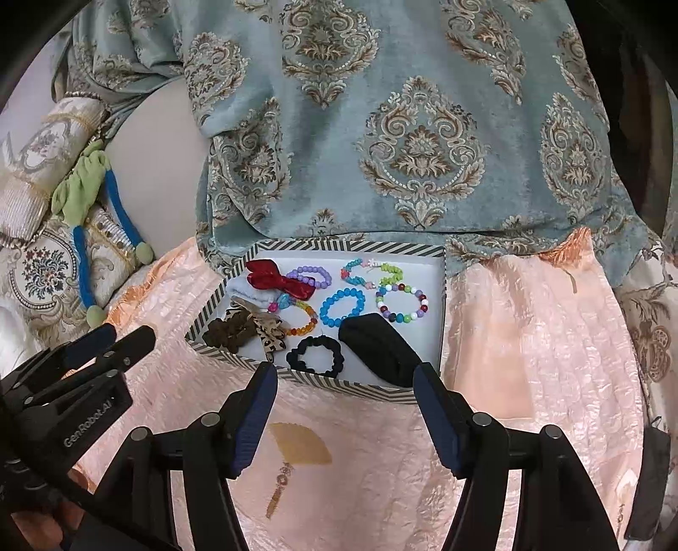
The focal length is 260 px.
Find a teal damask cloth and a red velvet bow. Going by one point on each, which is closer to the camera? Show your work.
Teal damask cloth: pixel (450, 123), depth ≈ 32.1 cm
Red velvet bow: pixel (265, 276), depth ≈ 36.3 cm
Depths: 32.1 < 36.3
Closer: teal damask cloth
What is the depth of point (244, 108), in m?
0.364
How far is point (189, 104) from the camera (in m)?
0.387
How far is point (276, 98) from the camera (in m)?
0.382
